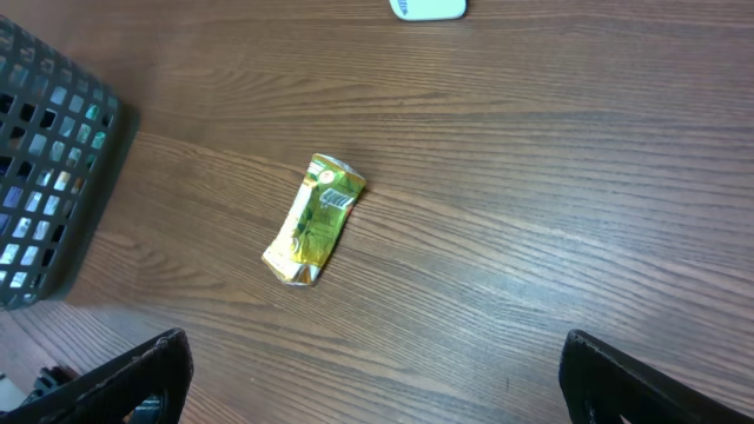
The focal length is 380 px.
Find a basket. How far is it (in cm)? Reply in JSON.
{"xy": [68, 124], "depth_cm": 53.3}
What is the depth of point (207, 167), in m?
0.54
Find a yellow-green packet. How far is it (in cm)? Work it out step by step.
Position in the image: (297, 253)
Endpoints: (282, 281), (342, 163)
Span in the image = √((342 - 282)² + (281 - 163)²) = 132 px
Actual span ≈ 13.5 cm
Distance from the camera = focal length × actual span / span in the image = 380 × 13.5 / 132 = 38.9 cm
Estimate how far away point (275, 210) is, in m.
0.47
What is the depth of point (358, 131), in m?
0.45
